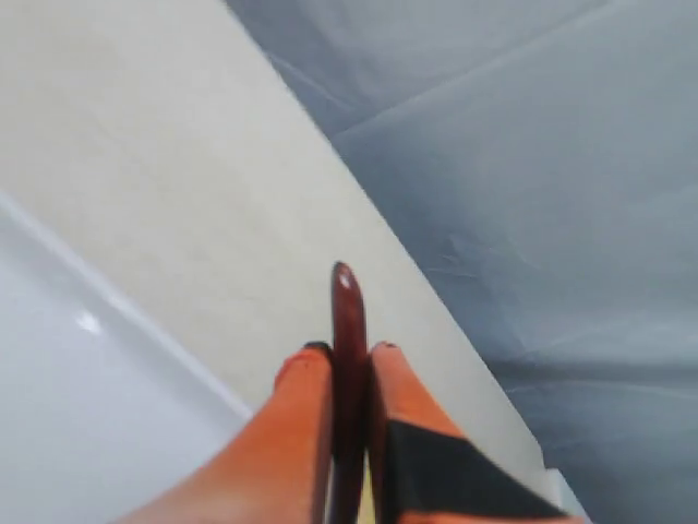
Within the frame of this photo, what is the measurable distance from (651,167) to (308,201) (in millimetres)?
418

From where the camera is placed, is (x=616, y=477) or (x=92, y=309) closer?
(x=92, y=309)

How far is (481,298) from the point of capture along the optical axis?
0.80m

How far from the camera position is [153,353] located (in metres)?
0.25

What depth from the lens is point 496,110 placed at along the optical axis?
1.945 ft

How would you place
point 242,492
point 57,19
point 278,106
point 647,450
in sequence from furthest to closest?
1. point 647,450
2. point 278,106
3. point 57,19
4. point 242,492

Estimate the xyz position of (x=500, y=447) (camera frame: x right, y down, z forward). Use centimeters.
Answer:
(19.5, 26.6, 68.9)

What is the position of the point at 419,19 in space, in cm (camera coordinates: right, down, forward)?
(7.2, -21.9, 54.2)

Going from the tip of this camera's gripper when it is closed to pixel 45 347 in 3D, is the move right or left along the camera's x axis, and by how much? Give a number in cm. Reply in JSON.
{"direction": "left", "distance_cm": 11.8}

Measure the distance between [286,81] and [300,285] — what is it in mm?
303

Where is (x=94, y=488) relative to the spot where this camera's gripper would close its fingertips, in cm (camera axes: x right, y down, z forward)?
(-10.0, 6.5, 9.1)

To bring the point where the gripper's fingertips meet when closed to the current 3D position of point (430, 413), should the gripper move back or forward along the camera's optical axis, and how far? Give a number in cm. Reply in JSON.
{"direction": "back", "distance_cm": 3.3}

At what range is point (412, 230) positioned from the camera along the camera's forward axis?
73.1cm

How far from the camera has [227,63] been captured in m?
0.39

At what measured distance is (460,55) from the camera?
1.835 ft

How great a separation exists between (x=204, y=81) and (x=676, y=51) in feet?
1.50

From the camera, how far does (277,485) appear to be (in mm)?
66

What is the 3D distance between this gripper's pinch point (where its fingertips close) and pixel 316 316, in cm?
27.6

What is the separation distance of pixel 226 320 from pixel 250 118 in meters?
0.16

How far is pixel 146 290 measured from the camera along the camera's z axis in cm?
26.3

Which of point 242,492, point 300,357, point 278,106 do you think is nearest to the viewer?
point 242,492

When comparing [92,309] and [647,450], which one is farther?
[647,450]

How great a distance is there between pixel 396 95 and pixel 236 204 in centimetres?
31.3

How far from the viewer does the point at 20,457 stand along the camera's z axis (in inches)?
7.50

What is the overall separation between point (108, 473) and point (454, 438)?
18.9 centimetres

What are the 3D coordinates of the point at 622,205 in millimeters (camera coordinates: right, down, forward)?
(330, -39, 650)

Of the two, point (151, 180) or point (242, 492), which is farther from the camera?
point (151, 180)
